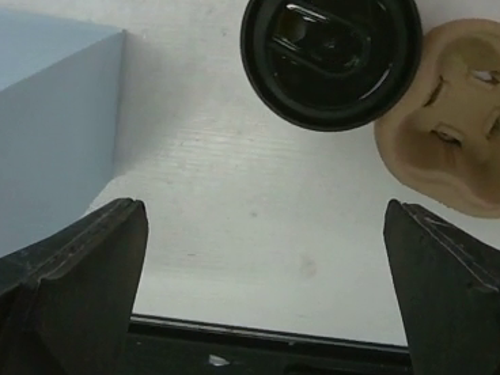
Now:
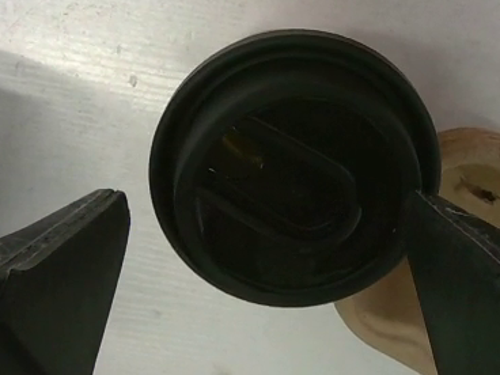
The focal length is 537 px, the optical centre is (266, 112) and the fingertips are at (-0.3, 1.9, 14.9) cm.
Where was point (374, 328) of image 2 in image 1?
[413, 174]
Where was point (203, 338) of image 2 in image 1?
[290, 232]
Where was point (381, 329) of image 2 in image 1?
[418, 175]
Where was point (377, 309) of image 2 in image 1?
[414, 162]
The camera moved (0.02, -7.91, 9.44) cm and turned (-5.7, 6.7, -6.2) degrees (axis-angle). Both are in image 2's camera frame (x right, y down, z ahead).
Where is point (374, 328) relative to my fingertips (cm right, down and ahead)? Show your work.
Same point in image 1: (413, 174)
Lens distortion: small
Without the rotation = (413, 174) rotated by (5.7, -6.7, 6.2) degrees = (342, 131)
Disparity in y = 131 - 328 = -197 px
Pixels from centre = 131 - 112 = 19 px
Depth = (focal length · move down - pixels from centre · move ahead) / disparity = (537 · (-7.91) - 19 · 9.44) / (-197) = (-4247.67 - 179.36) / (-197) = -4427.03 / (-197) = 22.5 cm
Right of the camera = (x - centre x) · depth / focal length = (374 - 266) · 22.5 / 537 = 4.5 cm
Down from the camera = (y - centre y) · depth / focal length = (328 - 112) · 22.5 / 537 = 9.1 cm
Offset = (right, down, depth) - fingertips = (4.5, 9.1, 22.5) - (-0.3, 1.9, 14.9) = (4.8, 7.2, 7.6) cm
Between the fingers? no
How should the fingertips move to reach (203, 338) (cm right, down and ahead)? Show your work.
Same point in image 1: (290, 232)
Lens distortion: small
Without the rotation = (290, 232) rotated by (5.7, -6.7, 6.2) degrees = (217, 176)
Disparity in y = 176 - 338 = -162 px
Pixels from centre = 176 - 112 = 64 px
Depth = (focal length · move down - pixels from centre · move ahead) / disparity = (537 · (-7.91) - 64 · 9.44) / (-162) = (-4247.67 - 604.16) / (-162) = -4851.83 / (-162) = 29.9 cm
Right of the camera = (x - centre x) · depth / focal length = (203 - 266) · 29.9 / 537 = -3.5 cm
Down from the camera = (y - centre y) · depth / focal length = (338 - 112) · 29.9 / 537 = 12.6 cm
Offset = (right, down, depth) - fingertips = (-3.5, 12.6, 29.9) - (-0.3, 1.9, 14.9) = (-3.2, 10.7, 15.0) cm
Between the fingers? no
